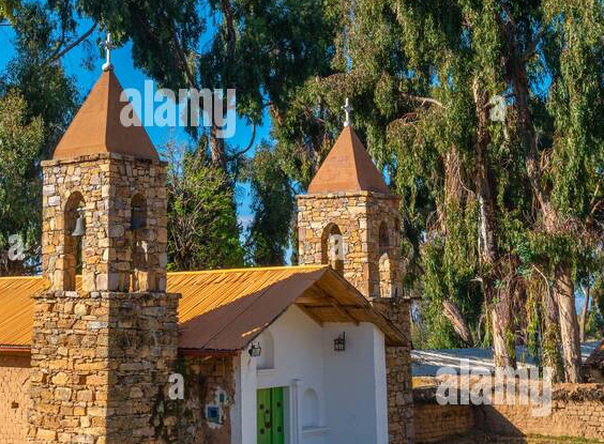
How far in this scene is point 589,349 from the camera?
34.1 metres

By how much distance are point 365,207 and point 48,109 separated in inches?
615

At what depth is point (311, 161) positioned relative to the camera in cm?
3602

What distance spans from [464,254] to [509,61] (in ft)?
18.1

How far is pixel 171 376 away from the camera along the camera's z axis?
50.0ft

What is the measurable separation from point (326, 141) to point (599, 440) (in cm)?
1438

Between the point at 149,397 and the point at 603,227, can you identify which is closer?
the point at 149,397

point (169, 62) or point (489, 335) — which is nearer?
point (489, 335)

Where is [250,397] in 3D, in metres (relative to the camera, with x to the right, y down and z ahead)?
(-0.81, 2.69, 15.83)

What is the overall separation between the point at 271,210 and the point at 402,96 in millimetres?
7418

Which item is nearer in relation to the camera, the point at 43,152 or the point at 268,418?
the point at 268,418

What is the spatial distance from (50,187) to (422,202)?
19496mm

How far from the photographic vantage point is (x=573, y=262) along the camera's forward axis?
2645 cm

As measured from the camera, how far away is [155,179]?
15.4 meters

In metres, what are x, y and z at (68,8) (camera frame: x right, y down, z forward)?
(-8.38, -7.69, 35.49)

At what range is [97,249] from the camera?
48.1 ft

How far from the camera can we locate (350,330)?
19111 millimetres

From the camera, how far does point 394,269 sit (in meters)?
20.7

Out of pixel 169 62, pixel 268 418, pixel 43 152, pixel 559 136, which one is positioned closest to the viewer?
pixel 268 418

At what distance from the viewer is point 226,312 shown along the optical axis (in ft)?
54.0

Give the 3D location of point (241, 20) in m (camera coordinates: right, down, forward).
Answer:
(-2.28, -7.63, 38.14)

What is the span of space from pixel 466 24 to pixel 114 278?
1723cm

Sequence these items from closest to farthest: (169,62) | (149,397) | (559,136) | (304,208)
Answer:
(149,397), (304,208), (559,136), (169,62)
